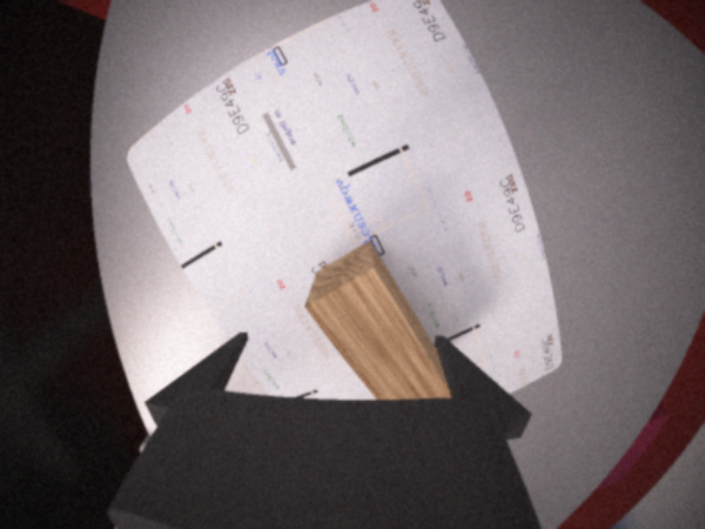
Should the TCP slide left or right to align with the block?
My answer: right.
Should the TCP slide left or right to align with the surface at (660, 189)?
My answer: right.
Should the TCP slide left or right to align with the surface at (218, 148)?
My answer: left.
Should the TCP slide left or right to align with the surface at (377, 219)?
My answer: right.
